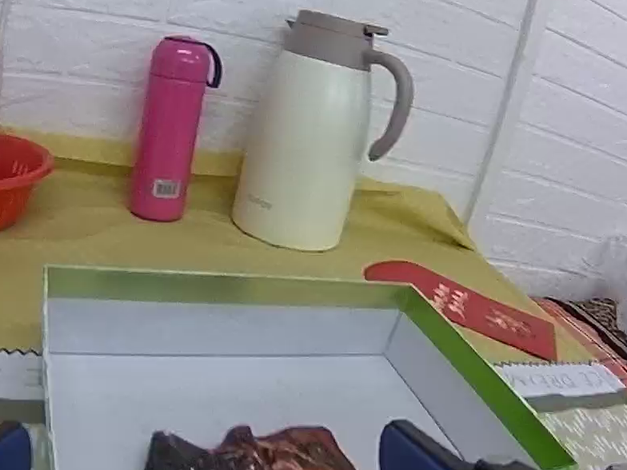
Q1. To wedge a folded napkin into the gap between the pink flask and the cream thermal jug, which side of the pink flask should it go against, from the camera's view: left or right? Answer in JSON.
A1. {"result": "right"}

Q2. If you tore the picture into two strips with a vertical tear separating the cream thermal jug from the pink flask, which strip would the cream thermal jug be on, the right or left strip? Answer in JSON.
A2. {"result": "right"}

